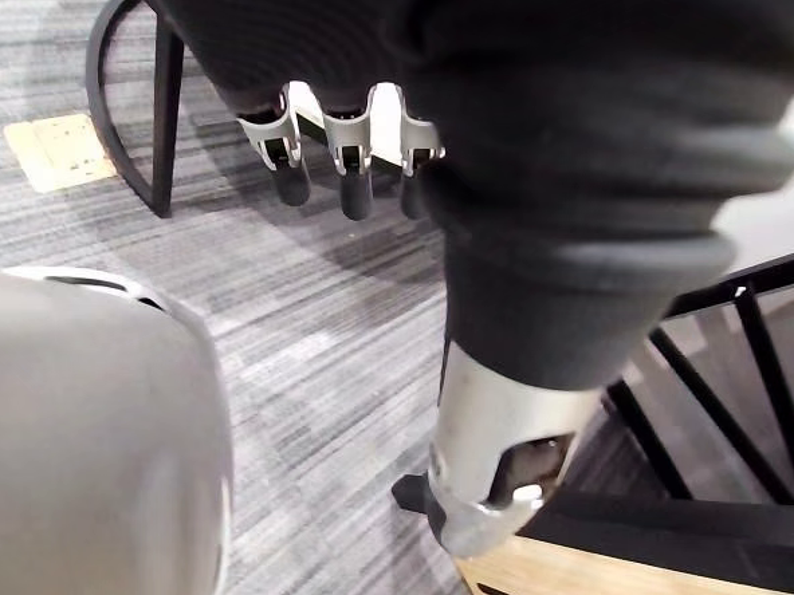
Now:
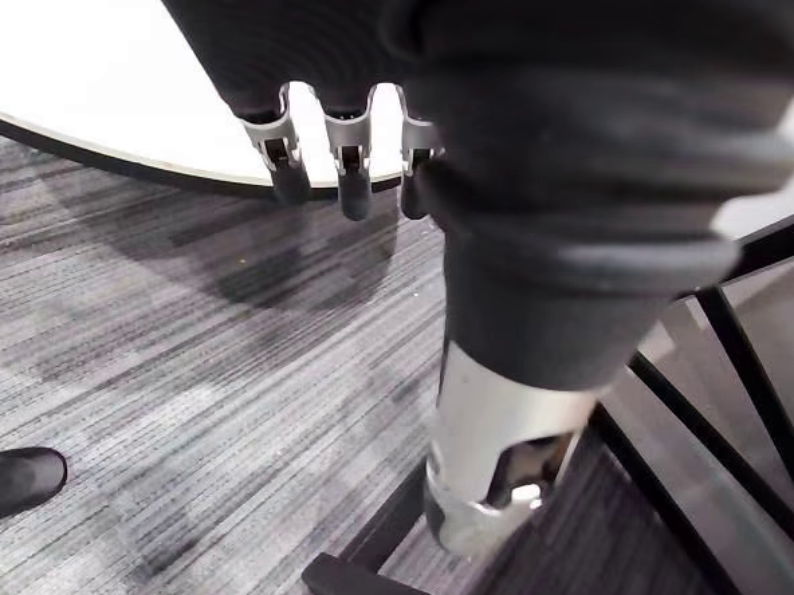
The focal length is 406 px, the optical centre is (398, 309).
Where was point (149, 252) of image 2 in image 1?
[284, 220]
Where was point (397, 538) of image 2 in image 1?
hidden
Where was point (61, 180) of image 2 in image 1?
[219, 152]
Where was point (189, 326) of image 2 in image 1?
[312, 283]
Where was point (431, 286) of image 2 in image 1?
hidden
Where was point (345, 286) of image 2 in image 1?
[428, 265]
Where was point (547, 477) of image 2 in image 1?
on the gripper
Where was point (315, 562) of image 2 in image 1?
[402, 480]
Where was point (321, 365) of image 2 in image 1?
[408, 328]
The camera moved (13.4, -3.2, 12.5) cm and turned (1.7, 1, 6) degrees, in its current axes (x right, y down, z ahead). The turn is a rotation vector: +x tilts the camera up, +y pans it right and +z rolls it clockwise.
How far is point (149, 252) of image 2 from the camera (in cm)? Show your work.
In image 1: (284, 220)
Lens distortion: small
Without the rotation = (284, 220) rotated by (-1.7, -1, -6) degrees = (269, 245)
Shift in x = 269 − 149 = 120 px
Pixels from centre = 269 − 398 = -129 px
Depth = (focal length × move right − pixels from centre × move ahead) ÷ shift = (406 × 13.4 − (-129) × 12.5) ÷ 120 = (5440.4 − (-1612.5)) ÷ 120 = 7052.9 ÷ 120 = 58.8 cm
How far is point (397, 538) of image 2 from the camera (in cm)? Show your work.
In image 1: hidden, so can't triangulate
Depth ≈ 51.5 cm
